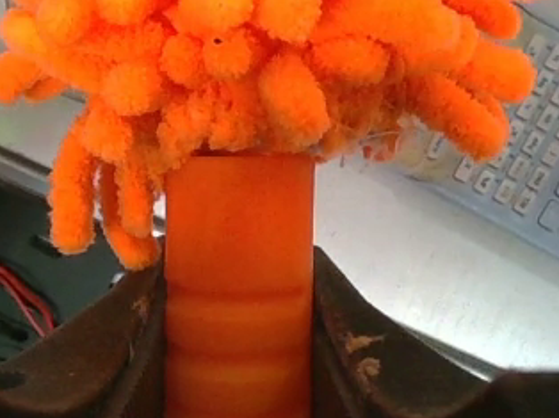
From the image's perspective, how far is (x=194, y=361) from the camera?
112mm

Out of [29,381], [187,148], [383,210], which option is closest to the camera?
[29,381]

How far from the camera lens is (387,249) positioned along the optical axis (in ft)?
0.98

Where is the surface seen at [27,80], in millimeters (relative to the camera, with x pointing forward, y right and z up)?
(109, -40, 20)

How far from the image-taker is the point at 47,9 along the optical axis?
0.10m

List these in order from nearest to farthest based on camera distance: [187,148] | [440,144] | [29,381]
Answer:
[29,381] < [187,148] < [440,144]

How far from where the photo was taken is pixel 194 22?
96 mm

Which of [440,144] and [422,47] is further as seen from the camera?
[440,144]

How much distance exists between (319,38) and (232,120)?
1.7 centimetres

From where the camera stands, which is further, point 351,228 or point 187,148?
point 351,228

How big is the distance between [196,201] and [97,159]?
0.057 feet

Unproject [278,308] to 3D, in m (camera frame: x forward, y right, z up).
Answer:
(0.112, 0.000, -0.016)

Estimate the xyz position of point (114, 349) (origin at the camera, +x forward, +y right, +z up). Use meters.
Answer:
(0.092, -0.021, -0.018)

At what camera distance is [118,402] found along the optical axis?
0.08m

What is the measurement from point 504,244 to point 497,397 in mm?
265

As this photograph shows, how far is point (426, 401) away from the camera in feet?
0.25

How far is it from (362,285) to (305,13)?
0.22 meters

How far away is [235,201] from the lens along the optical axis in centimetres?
10.9

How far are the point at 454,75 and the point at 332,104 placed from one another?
0.02 meters

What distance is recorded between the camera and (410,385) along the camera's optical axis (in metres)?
0.08

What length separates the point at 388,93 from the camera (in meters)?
0.11

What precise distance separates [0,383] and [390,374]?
0.04 m

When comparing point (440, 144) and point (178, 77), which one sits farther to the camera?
point (440, 144)
